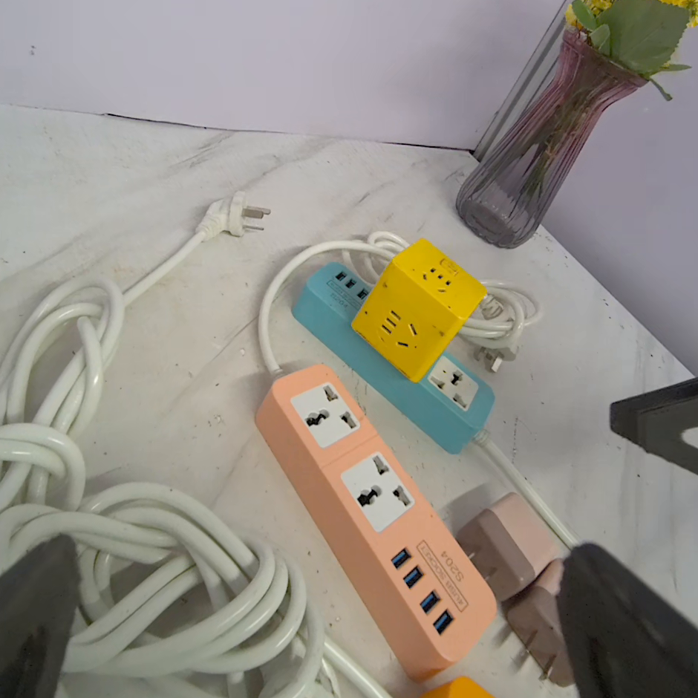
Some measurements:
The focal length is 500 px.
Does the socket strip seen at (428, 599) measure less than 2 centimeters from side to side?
no
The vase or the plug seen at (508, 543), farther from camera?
the vase
